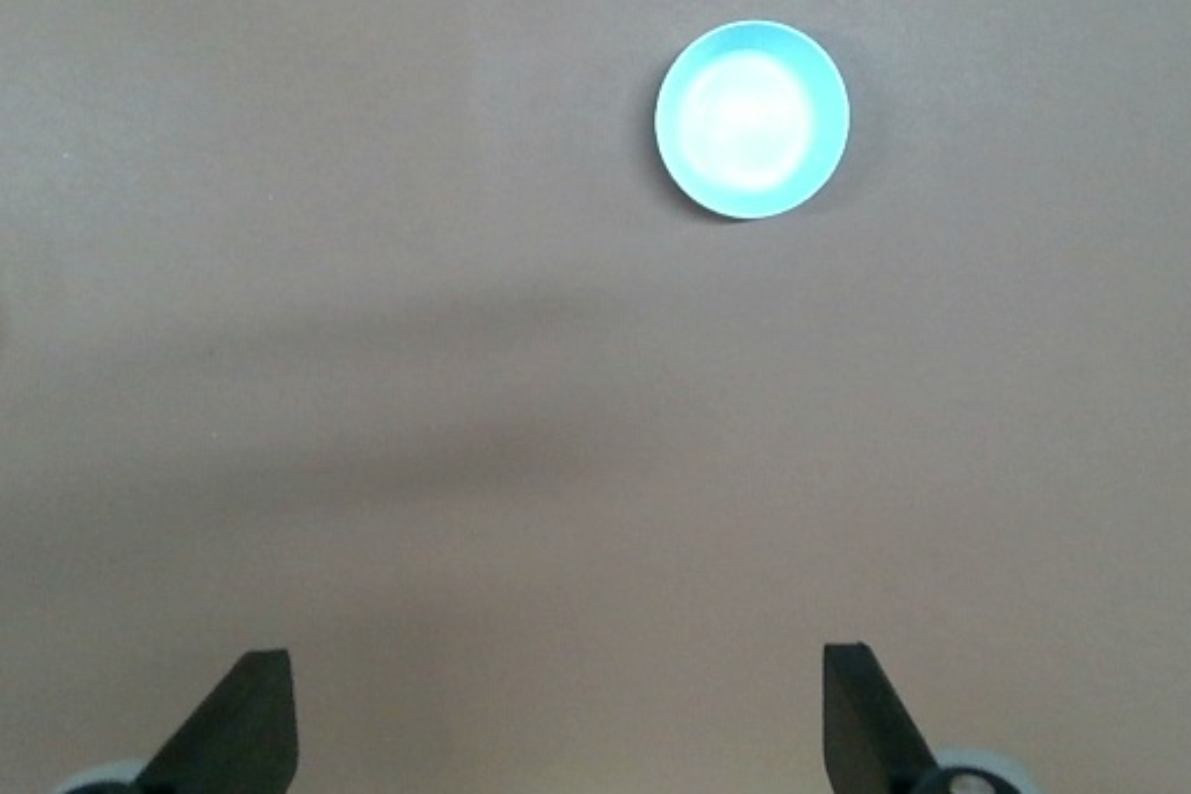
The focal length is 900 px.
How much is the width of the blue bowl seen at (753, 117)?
12.6 cm.

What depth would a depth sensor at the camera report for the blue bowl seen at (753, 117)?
59.5 cm.

